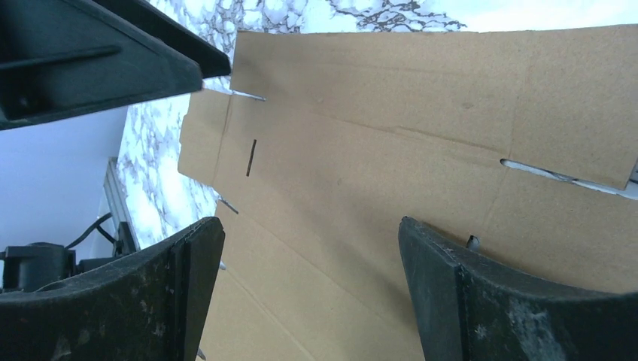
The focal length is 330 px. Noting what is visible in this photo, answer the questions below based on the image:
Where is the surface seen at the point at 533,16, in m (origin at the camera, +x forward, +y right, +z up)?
(0.121, 0.080, 0.062)

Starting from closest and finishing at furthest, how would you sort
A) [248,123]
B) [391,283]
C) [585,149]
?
1. [585,149]
2. [391,283]
3. [248,123]

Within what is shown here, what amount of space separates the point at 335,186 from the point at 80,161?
2.137 feet

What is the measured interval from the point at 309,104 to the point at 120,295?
0.16m

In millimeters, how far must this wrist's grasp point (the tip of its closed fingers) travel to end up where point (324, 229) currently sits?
47

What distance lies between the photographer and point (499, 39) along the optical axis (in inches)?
5.11

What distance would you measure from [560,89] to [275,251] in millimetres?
183

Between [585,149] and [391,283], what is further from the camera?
[391,283]

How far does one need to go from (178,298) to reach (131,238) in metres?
0.48

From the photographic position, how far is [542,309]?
0.05m

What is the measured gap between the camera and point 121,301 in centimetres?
7.5

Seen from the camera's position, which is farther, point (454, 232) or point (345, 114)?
point (345, 114)

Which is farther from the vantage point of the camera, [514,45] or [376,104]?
[376,104]

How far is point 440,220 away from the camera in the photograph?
0.14 m

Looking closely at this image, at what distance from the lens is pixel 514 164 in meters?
0.12

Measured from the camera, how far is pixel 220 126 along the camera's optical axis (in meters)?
0.30

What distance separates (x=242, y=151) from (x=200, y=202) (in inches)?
3.67

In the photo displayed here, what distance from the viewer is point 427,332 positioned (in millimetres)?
110

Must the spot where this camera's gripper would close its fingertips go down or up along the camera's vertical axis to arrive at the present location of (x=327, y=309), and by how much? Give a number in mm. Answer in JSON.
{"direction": "down", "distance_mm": 55}

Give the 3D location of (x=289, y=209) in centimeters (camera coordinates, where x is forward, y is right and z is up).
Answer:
(22.1, -2.1, -1.8)

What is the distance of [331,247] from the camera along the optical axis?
0.625 feet

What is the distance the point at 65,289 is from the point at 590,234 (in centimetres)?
14.8

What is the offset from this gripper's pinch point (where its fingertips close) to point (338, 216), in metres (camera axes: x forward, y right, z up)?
(0.039, 0.015, -0.001)

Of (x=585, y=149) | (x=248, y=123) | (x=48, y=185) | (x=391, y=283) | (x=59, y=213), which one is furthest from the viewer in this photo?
(x=59, y=213)

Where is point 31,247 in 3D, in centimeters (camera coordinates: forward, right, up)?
(40.3, -36.2, -8.1)

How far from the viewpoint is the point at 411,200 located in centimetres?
15.4

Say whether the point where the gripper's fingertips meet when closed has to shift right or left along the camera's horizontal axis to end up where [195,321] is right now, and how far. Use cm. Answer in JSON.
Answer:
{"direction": "left", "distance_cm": 4.0}
